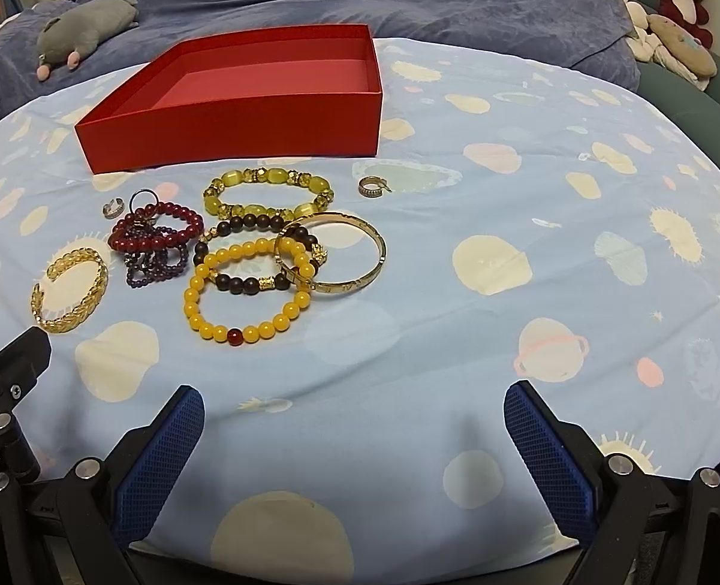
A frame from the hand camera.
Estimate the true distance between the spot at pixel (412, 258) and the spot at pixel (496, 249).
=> 5.1 cm
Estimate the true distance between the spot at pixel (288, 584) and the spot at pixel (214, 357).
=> 10.2 cm
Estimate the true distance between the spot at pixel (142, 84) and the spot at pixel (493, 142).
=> 34.9 cm
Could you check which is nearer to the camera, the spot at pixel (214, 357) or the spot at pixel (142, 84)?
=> the spot at pixel (214, 357)
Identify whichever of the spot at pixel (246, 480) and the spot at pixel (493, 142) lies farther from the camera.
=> the spot at pixel (493, 142)
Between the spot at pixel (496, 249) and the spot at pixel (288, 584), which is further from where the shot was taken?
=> the spot at pixel (496, 249)
